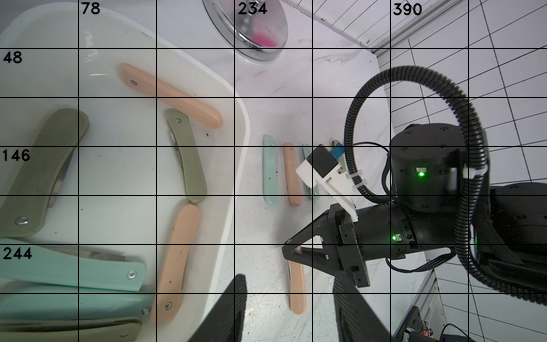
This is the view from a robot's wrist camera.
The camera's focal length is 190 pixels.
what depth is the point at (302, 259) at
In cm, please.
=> 25.0 centimetres
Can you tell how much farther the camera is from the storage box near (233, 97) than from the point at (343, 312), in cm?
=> 12.6 centimetres
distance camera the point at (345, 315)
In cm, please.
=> 7.5 centimetres
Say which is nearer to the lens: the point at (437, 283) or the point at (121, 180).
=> The point at (121, 180)
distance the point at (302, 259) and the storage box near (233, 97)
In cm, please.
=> 20.1 centimetres
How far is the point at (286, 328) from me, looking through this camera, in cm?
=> 26.5 centimetres
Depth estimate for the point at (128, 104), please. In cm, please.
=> 19.1 centimetres
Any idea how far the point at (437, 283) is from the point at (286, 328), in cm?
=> 66.3 centimetres
